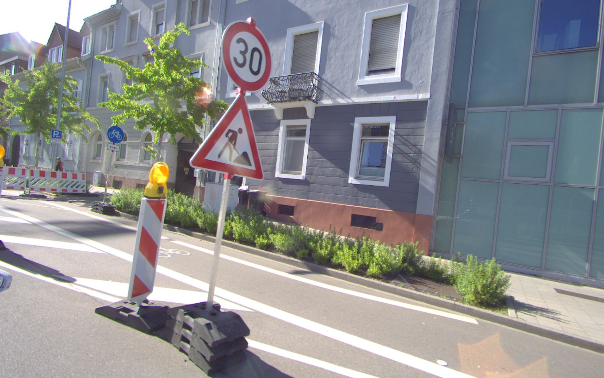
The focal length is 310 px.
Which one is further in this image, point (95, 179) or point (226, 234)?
point (95, 179)

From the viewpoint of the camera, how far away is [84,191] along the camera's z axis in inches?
569

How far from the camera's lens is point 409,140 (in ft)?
33.9

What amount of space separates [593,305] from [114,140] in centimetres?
1378

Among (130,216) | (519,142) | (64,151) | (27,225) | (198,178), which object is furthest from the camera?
(64,151)

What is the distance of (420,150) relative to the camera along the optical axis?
10.1m

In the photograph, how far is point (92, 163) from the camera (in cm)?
2163

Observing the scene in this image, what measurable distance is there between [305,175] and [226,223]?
4.57m

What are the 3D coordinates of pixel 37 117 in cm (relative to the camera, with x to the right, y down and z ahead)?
(-1356, -393, 1584)

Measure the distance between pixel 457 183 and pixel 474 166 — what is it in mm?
697

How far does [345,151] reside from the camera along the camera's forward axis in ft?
37.7

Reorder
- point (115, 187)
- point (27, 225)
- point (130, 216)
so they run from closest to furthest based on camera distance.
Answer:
point (27, 225), point (130, 216), point (115, 187)

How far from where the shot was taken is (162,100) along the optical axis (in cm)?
1157

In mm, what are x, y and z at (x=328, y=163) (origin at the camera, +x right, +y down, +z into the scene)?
(957, -1256, 11850)

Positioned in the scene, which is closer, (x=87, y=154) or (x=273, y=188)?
(x=273, y=188)

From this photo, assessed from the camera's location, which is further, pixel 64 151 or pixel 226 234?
pixel 64 151

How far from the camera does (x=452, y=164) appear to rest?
9.80 metres

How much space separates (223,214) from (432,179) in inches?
261

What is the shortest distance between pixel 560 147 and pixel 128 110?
13794 millimetres

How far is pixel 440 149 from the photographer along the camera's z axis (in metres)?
9.93

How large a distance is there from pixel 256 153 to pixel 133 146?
739 inches

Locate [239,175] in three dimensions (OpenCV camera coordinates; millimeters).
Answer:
(-581, -189, 2811)

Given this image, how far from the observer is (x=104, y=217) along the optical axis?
9.93m
